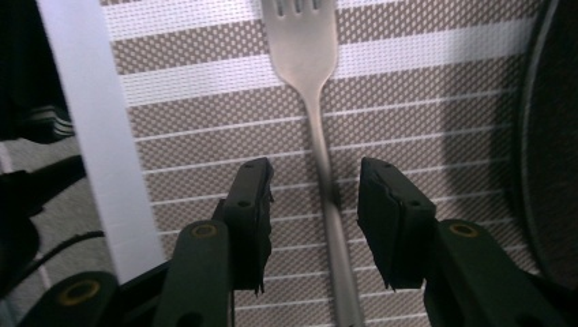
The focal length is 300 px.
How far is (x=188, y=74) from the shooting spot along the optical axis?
10.5 centimetres

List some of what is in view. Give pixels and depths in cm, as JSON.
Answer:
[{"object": "fork", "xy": [304, 41], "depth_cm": 10.1}]

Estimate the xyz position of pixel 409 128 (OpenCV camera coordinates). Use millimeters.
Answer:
(45, -13, 109)

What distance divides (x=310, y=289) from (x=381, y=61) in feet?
0.312

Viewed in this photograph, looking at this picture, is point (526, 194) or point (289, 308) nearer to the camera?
point (526, 194)

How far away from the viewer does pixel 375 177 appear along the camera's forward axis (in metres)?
0.083

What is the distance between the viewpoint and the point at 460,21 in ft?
0.330

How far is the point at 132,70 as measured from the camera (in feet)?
0.345

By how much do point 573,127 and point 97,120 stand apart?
0.163 meters

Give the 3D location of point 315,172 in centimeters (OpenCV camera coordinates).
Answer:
(1.0, 0.3, 11.3)

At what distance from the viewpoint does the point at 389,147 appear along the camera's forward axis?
0.365ft

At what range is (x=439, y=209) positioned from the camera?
0.117 metres

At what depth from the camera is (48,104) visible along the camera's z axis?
211 millimetres

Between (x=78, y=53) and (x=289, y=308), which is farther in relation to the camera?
(x=289, y=308)

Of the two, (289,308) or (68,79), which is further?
(289,308)

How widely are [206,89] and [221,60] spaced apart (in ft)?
0.038

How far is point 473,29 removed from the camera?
101 millimetres

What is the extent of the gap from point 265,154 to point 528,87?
0.084 m
